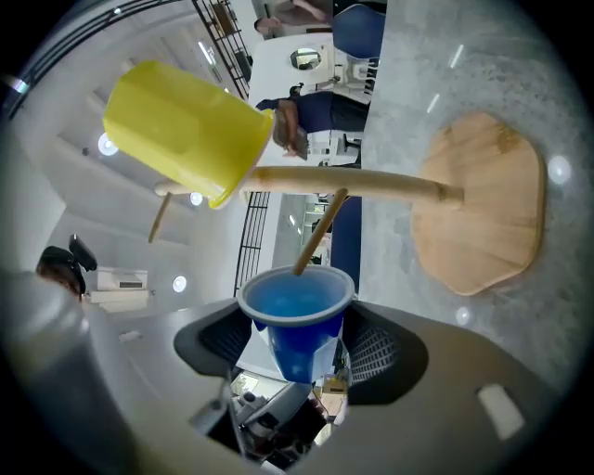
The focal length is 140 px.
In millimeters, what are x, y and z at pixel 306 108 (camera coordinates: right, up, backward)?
(69, 936, -860)

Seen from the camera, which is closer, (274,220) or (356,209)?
(356,209)

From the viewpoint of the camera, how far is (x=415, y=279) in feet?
0.50

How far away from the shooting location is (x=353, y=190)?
0.10 m

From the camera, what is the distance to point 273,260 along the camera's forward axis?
453.2 centimetres

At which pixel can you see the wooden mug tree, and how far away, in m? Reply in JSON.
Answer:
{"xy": [353, 183], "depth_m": 0.094}

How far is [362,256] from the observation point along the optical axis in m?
0.42

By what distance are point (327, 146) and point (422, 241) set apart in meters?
4.15

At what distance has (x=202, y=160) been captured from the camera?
7.3 centimetres

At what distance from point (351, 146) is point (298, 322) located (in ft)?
5.43

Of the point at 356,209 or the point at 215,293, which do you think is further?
the point at 215,293

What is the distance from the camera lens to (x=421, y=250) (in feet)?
0.46

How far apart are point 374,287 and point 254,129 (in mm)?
358

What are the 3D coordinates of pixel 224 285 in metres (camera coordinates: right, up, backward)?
(-2.745, -2.010, -4.716)

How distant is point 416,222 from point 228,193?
21.6cm

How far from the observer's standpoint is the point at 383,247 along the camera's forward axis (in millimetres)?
274

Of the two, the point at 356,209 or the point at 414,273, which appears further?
the point at 356,209

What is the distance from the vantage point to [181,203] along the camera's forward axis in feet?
14.75

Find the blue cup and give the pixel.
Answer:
(297, 315)
